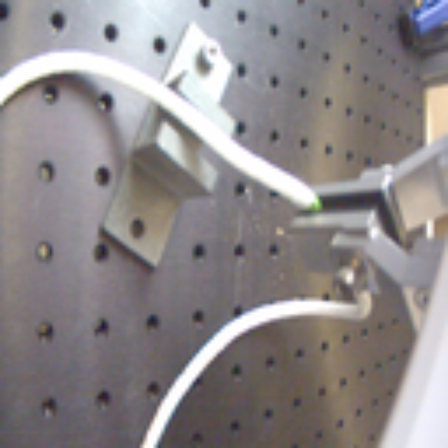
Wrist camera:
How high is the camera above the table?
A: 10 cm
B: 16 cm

B

